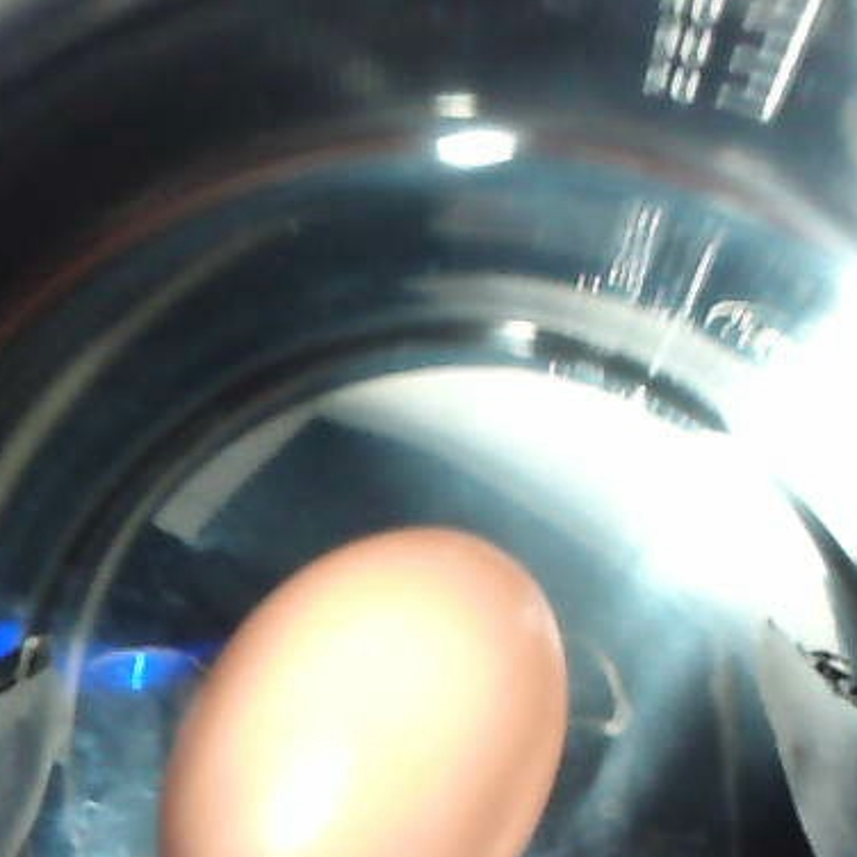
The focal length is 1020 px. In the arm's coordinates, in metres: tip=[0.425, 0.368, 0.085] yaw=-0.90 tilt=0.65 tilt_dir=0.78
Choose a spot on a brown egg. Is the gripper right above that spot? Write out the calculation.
Brown egg: pixel (361, 776)
Where the gripper would land: (420, 669)
Error right in the picture ≈ -0.004 m
Error up in the picture ≈ -0.013 m
Picture right, in the arm's axes = (cos(yaw), sin(yaw)) = (cos(-0.90), sin(-0.90)) = (0.622, -0.783)
Picture up, in the arm's axes = (-sin(yaw), cos(yaw)) = (0.783, 0.622)
Move = error right × picture right + error up × picture up = -0.004 × (0.622, -0.783) + (-0.013) × (0.783, 0.622) = (-0.013, -0.005) m
Target = tip + move = (0.425, 0.368) + (-0.013, -0.005) = (0.412, 0.363) m
Distance to move = √((-0.013)² + (-0.005)²) = 0.014 m
Lined up (within 0.02 m)? 0.014 < 0.02, so yes
